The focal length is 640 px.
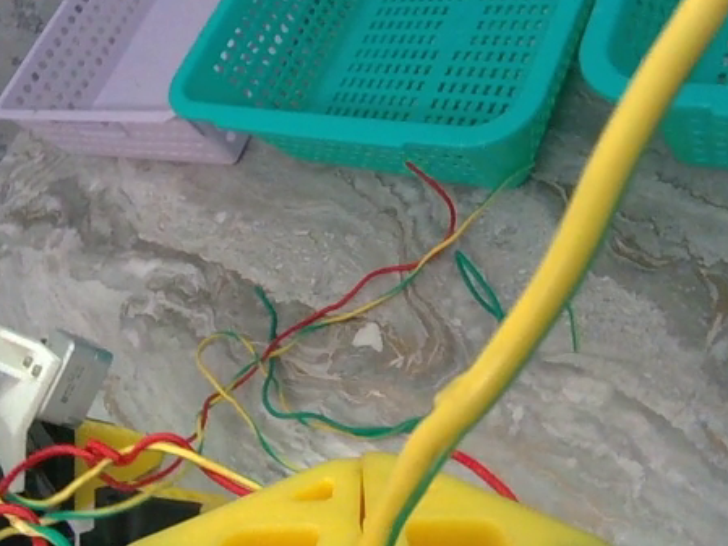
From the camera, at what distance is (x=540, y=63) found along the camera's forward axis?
0.306 meters

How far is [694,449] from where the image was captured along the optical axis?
0.990 ft

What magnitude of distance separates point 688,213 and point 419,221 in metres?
0.161

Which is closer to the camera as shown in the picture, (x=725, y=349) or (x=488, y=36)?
(x=725, y=349)

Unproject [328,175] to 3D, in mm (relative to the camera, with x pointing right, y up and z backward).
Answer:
(-27, 74, -477)

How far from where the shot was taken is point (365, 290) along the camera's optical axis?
41.8cm

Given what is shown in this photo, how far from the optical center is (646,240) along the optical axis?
35.5 centimetres

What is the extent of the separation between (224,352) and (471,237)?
0.616ft

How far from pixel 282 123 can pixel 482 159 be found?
11.7 cm

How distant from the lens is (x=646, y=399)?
0.320m

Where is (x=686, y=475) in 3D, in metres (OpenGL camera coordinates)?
(0.150, -0.094, -0.299)

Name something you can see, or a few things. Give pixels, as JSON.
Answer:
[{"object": "yellow cable", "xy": [597, 182]}]

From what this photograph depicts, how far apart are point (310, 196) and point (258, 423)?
170 mm

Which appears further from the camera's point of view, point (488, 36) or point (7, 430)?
point (488, 36)

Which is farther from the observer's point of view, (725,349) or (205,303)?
(205,303)

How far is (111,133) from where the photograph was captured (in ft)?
1.760

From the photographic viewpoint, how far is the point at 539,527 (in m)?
0.070

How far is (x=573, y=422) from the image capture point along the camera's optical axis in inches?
12.99
